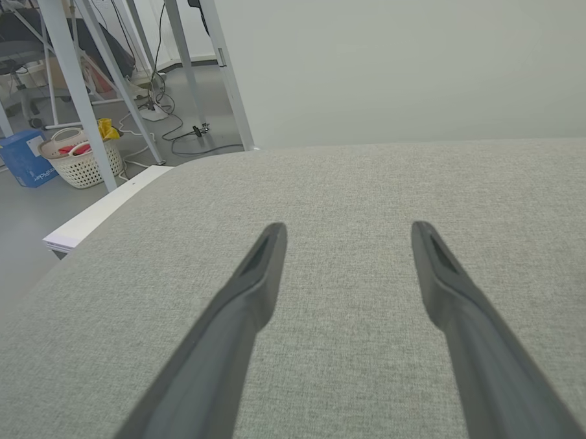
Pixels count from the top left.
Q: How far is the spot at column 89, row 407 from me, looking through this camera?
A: 20.4cm
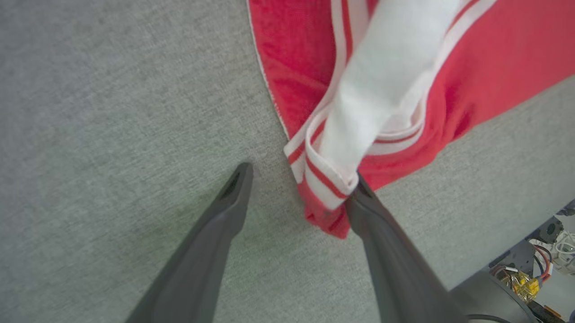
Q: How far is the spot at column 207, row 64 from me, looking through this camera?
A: 9.1cm
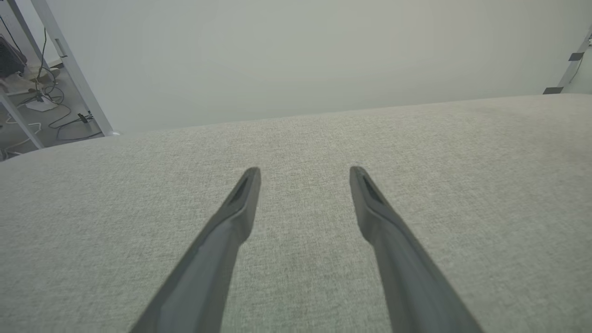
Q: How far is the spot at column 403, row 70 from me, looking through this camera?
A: 50.7cm
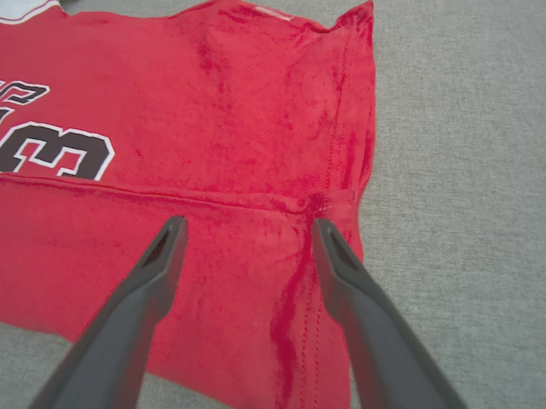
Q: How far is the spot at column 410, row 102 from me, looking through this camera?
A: 19.7cm
